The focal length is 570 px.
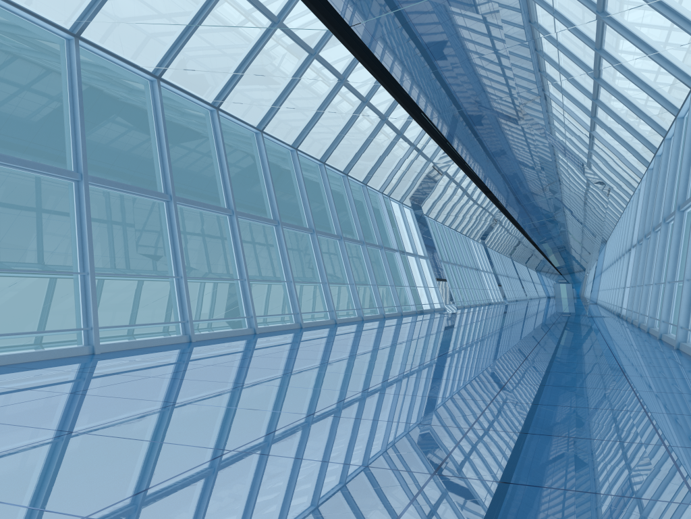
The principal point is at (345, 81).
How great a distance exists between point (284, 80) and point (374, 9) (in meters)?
3.24

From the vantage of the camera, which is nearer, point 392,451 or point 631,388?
point 392,451

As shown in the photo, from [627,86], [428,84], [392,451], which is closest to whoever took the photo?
[392,451]

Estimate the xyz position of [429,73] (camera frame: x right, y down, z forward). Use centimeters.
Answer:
(119, -11, 811)

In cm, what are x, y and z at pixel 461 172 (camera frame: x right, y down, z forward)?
(294, 230, 1442)

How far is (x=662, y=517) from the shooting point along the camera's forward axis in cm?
202

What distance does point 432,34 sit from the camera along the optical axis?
702 centimetres

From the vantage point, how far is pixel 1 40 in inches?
2105

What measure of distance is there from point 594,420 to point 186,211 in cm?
4105

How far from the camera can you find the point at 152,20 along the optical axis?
747 centimetres

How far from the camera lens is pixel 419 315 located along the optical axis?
62.1 feet

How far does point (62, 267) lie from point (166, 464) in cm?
4948

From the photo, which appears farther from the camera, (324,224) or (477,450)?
(324,224)

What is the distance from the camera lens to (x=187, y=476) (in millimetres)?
2433

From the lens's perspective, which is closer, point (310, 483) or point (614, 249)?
point (310, 483)

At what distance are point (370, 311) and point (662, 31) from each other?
28.4m

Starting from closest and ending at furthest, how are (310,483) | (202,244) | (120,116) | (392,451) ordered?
(310,483)
(392,451)
(202,244)
(120,116)

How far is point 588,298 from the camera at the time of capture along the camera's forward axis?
36265mm

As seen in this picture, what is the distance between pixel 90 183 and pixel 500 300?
3547cm

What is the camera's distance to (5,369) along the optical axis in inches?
221

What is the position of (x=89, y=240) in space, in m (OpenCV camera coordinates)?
(-3.40, 2.12, 7.59)

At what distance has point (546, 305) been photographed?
116ft

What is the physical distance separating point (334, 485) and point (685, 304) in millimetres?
7985
